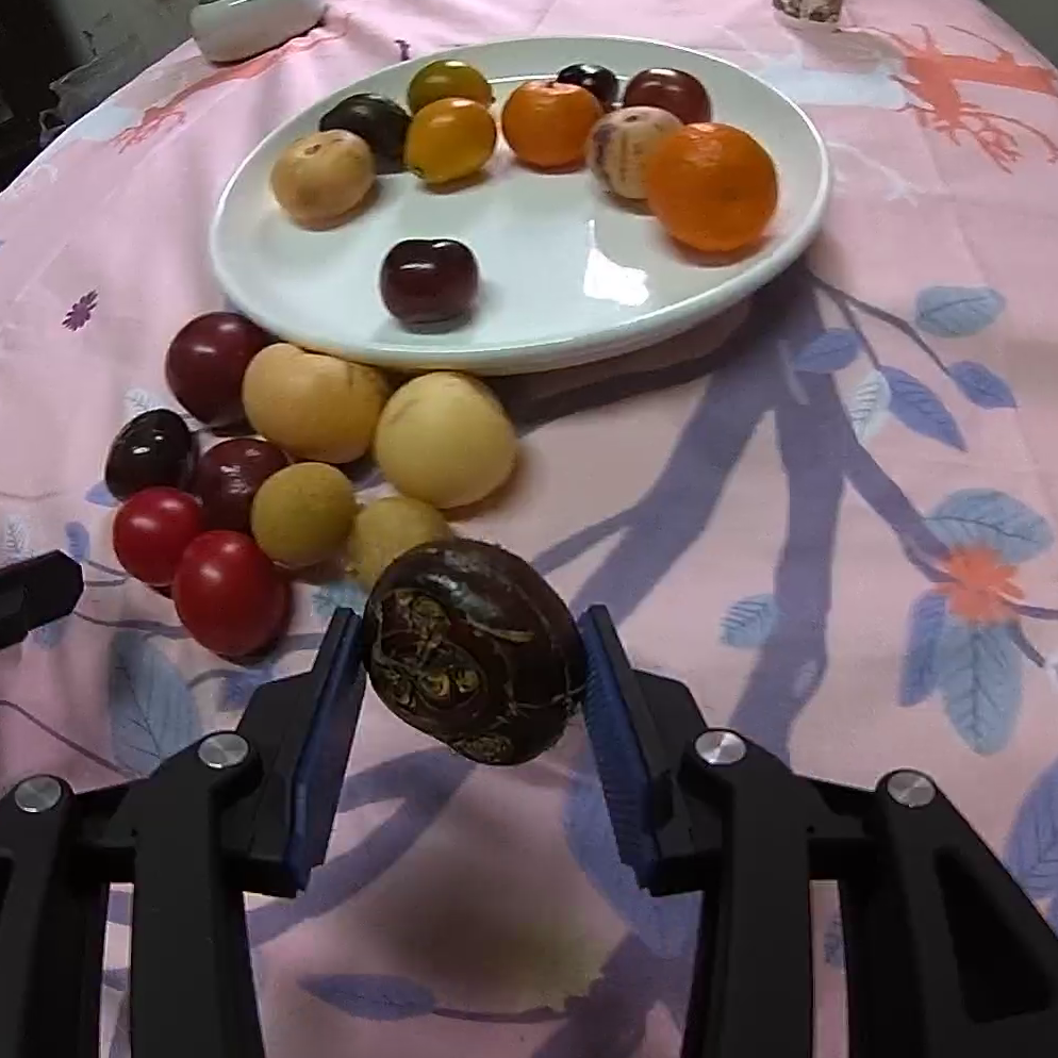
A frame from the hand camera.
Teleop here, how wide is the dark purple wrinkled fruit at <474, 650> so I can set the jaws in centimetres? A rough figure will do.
4 centimetres

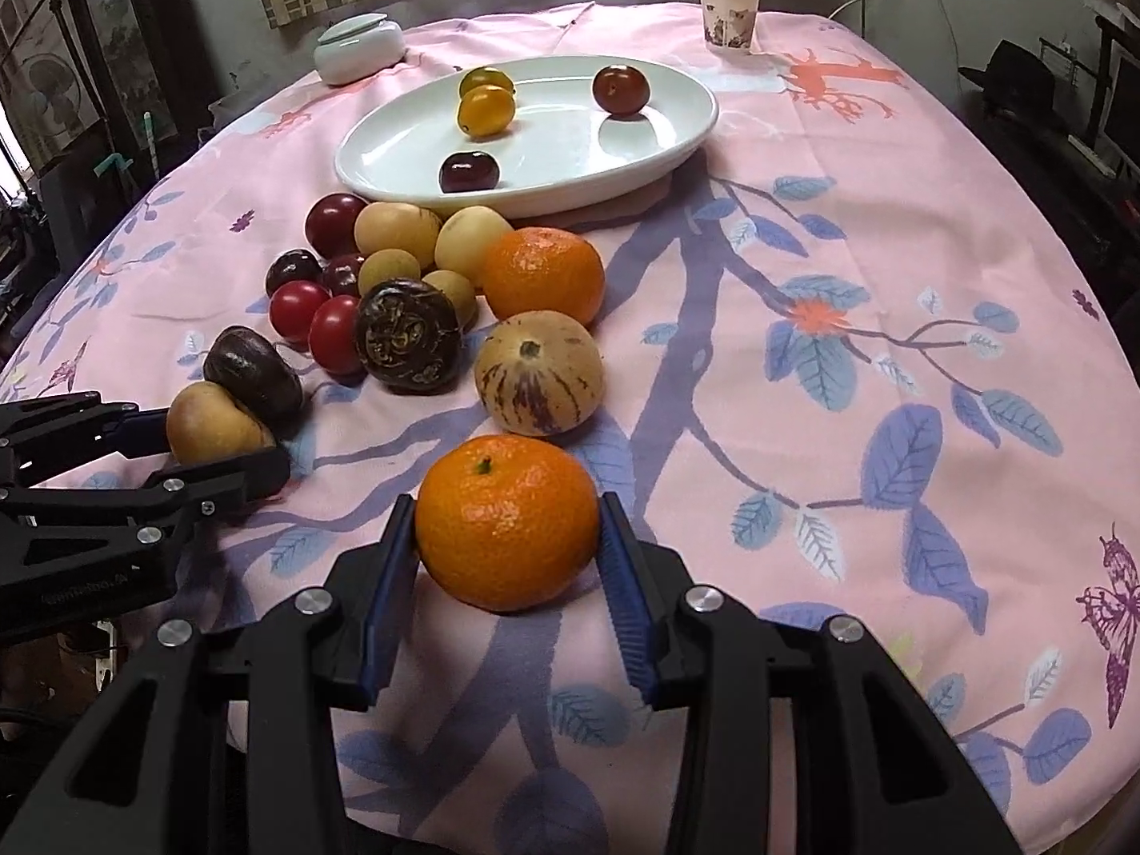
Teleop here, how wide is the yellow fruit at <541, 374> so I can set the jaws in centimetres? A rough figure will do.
4 centimetres

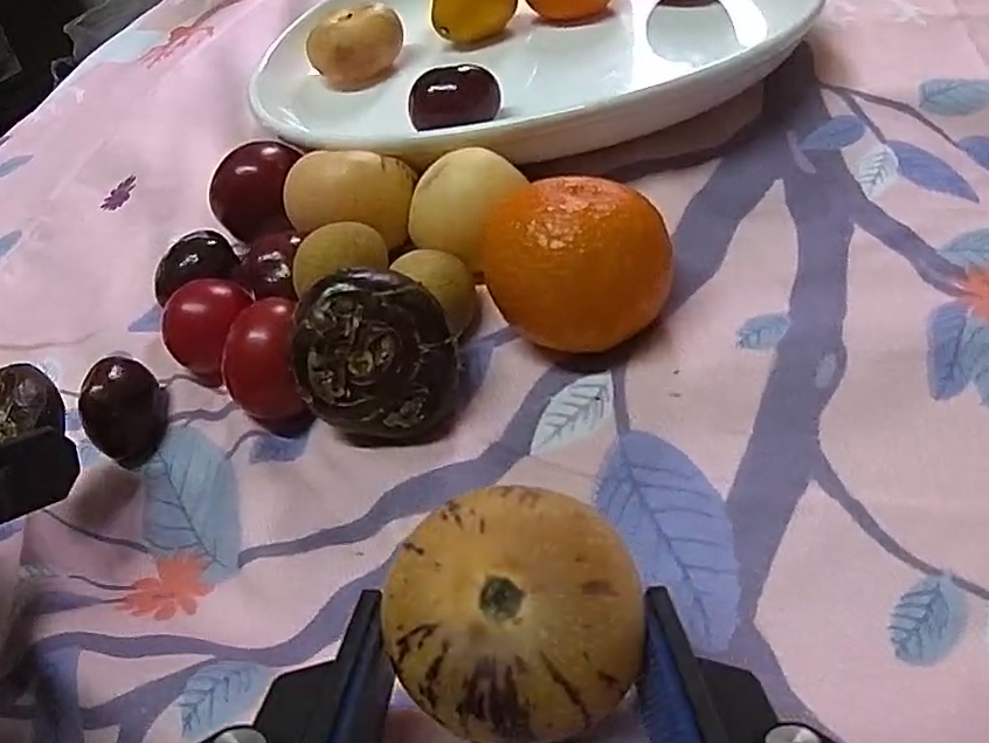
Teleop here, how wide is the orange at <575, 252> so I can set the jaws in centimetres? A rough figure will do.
5 centimetres

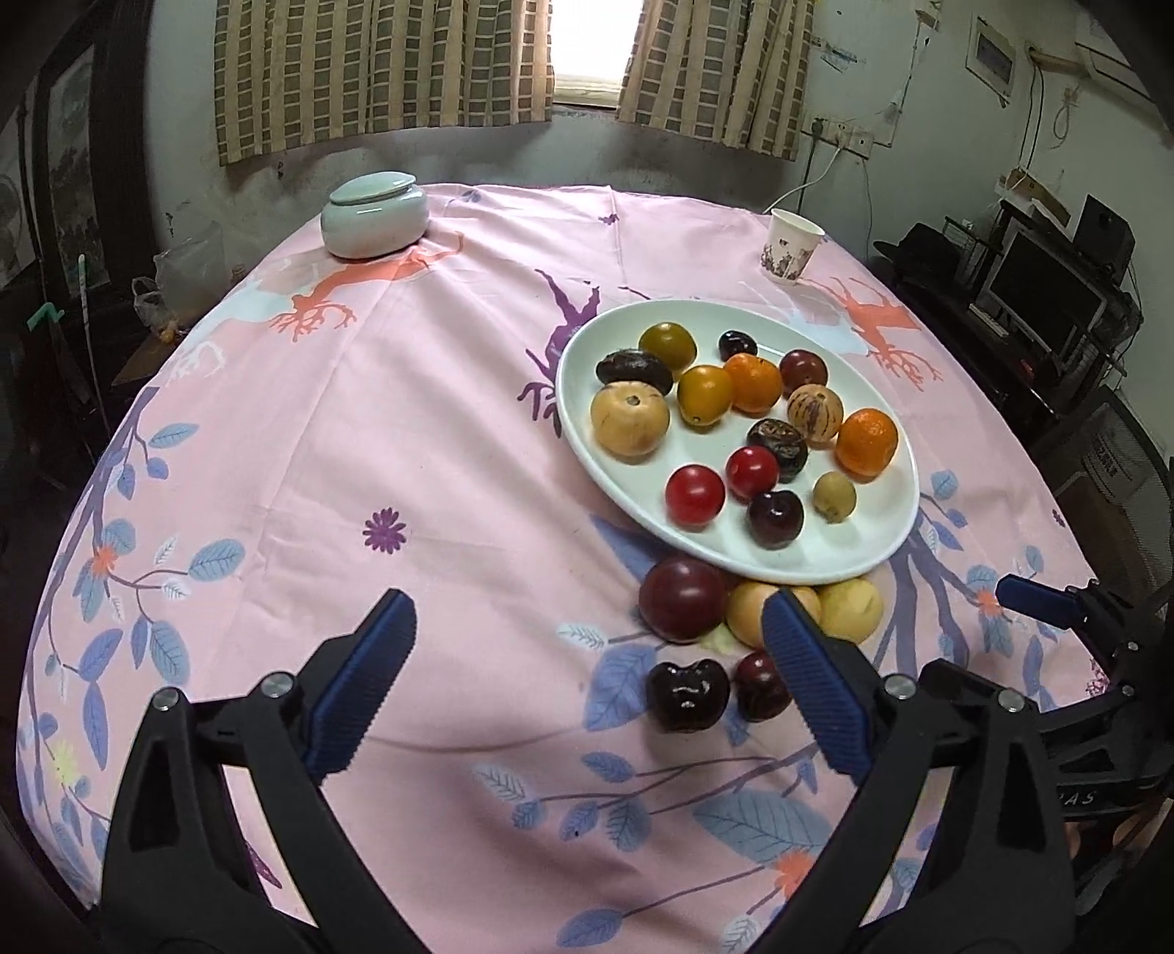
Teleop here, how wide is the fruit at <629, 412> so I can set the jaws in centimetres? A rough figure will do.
4 centimetres

